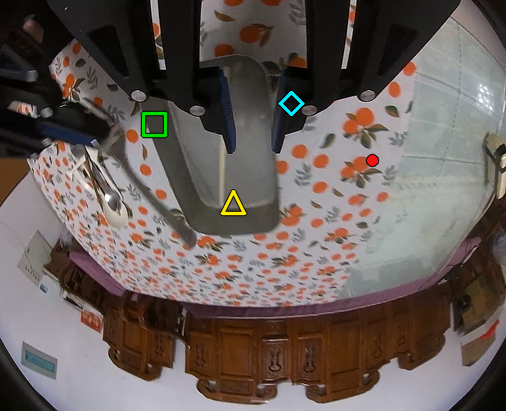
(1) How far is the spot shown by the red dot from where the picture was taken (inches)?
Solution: 9.1
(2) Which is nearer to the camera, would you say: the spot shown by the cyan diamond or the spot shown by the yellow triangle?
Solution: spot shown by the cyan diamond
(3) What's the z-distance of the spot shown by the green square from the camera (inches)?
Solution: 6.9
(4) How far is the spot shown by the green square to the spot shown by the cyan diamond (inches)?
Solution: 6.2
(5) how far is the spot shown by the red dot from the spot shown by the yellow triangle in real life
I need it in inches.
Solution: 8.3
